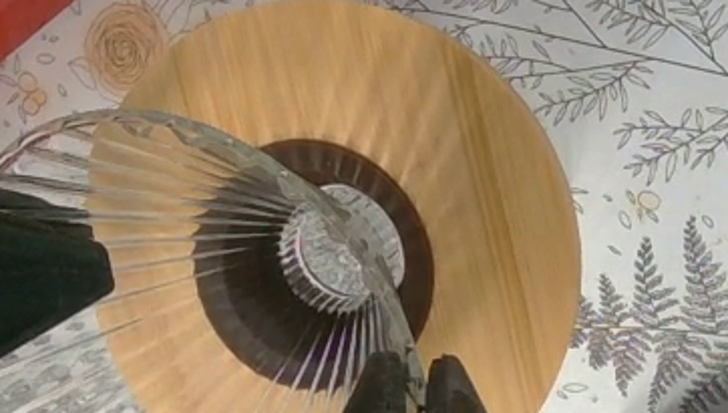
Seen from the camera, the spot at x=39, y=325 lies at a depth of 16.6 centimeters.
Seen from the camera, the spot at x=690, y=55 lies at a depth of 29.9 centimeters.
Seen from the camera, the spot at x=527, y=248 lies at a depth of 18.1 centimeters.
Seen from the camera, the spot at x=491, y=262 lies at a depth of 18.3 centimeters.
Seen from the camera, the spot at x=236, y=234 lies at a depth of 20.4 centimeters.
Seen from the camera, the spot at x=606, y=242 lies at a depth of 31.8 centimeters.
